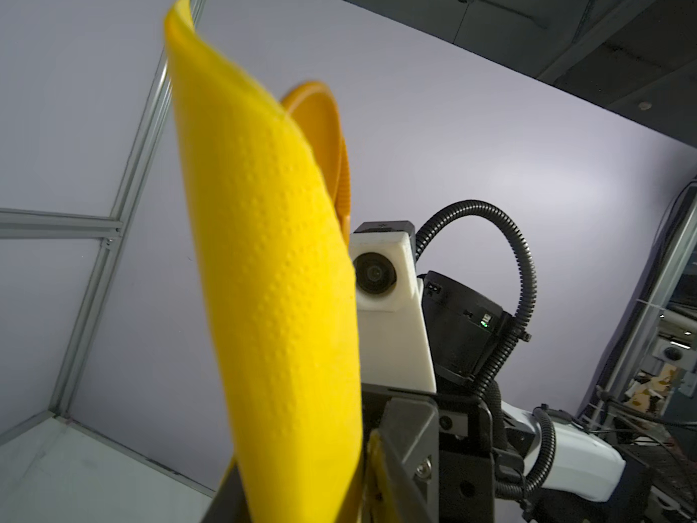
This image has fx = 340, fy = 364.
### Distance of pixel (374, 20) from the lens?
Approximately 65.2 cm.

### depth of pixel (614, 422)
Approximately 67.8 cm.

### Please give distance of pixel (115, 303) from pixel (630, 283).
Approximately 104.1 cm.

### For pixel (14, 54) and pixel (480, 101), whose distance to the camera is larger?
Pixel (480, 101).

